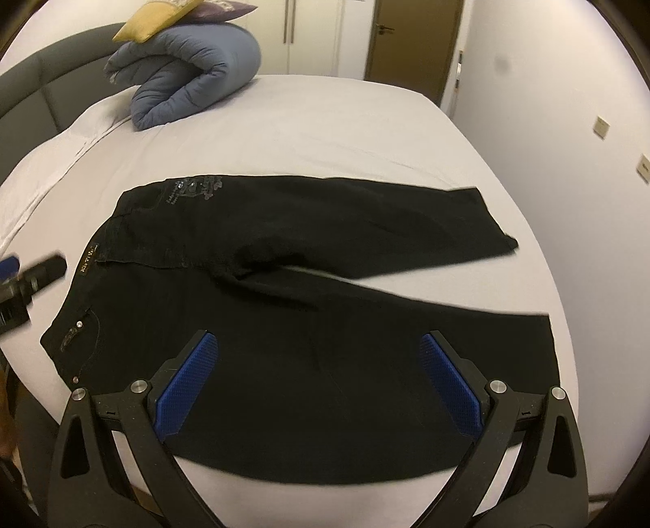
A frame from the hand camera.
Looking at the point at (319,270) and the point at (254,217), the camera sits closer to the point at (319,270).
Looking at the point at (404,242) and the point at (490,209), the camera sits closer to the point at (404,242).
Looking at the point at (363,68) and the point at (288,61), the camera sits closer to the point at (288,61).
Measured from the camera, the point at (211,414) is 20cm away.
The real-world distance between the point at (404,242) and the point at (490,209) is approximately 27cm.
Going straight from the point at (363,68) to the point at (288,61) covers 83cm.
